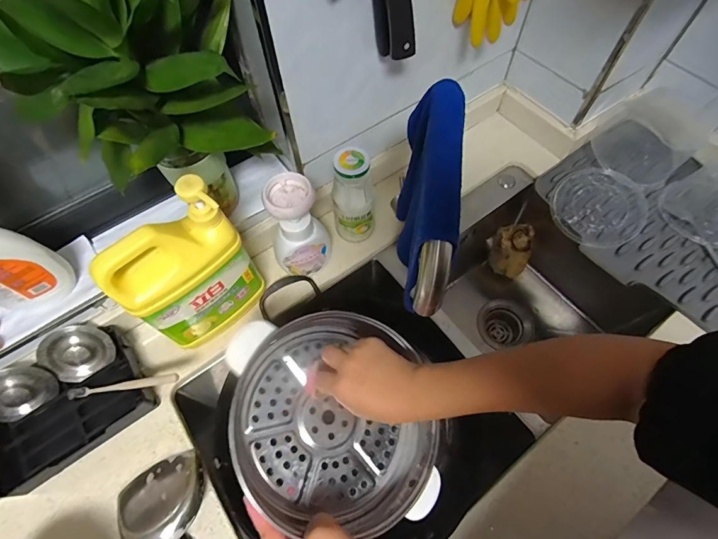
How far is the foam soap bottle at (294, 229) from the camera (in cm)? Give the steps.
Edge pixels: (284, 172), (310, 274)
True size ≈ 14.8 cm
Size in pixels = √((310 − 284)² + (274 − 172)²) = 105 px
Focal length ≈ 390 px
Distance from the camera = focal length × true size / size in pixels = 390 × 14.8 / 105 = 55.0 cm
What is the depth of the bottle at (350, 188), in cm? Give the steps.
Edge pixels: (349, 146), (355, 242)
True size ≈ 14.1 cm
Size in pixels = √((355 − 349)² + (242 − 146)²) = 96 px
Distance from the camera = focal length × true size / size in pixels = 390 × 14.1 / 96 = 57.3 cm
